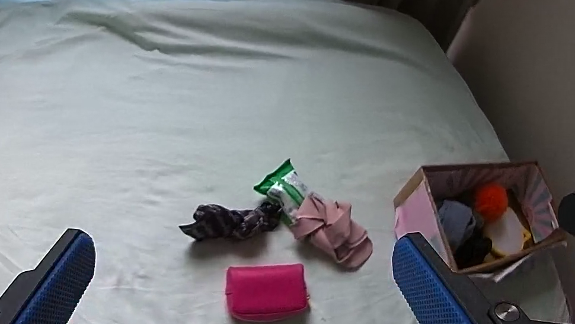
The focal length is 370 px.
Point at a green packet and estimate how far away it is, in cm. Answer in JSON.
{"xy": [282, 184], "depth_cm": 51.6}
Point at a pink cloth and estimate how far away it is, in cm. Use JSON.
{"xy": [322, 222], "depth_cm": 48.2}
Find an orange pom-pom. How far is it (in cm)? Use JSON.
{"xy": [489, 203], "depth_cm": 50.0}
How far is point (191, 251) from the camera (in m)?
0.465
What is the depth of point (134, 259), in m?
0.443
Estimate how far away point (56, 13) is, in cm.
71.6
